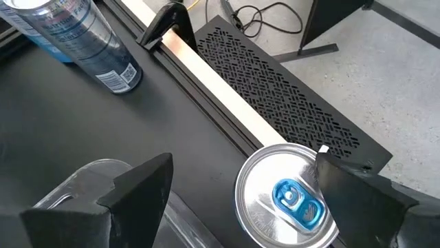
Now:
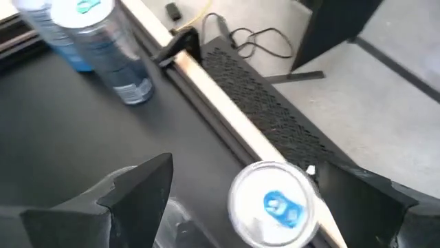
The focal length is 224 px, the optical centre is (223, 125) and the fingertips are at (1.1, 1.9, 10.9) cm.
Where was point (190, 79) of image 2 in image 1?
[181, 62]
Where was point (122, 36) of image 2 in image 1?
[87, 16]
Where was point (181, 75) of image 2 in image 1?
[170, 57]
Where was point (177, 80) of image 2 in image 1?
[166, 63]
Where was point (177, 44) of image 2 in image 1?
[160, 23]
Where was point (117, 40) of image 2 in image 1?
[83, 21]
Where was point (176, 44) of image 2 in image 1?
[159, 23]
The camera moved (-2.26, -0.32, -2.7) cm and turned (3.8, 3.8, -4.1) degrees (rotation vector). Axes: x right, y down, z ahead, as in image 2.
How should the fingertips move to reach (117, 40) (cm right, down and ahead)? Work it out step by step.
In image 1: (83, 21)
Lens distortion: small
Corrected for the turn = (83, 21) rotated by (-3.8, -3.8, 4.1) degrees = (74, 24)
Shift in x = 74 - 117 = -43 px
Pixels from centre = 74 - 223 = -149 px
Depth = (focal length * move right - pixels from centre * move ahead) / shift = (224 * (-2.26) - (-149) * (-2.7)) / (-43) = (-506.24 - 402.3) / (-43) = -908.54 / (-43) = 21.1 cm
Right of the camera = (x - centre x) * depth / focal length = (117 - 223) * 21.1 / 224 = -10.0 cm
Down from the camera = (y - centre y) * depth / focal length = (40 - 125) * 21.1 / 224 = -8.0 cm
Offset = (right, down, depth) - fingertips = (-10.0, -8.0, 21.1) - (1.1, 1.9, 10.9) = (-11.1, -9.9, 10.2) cm
Between the fingers? no
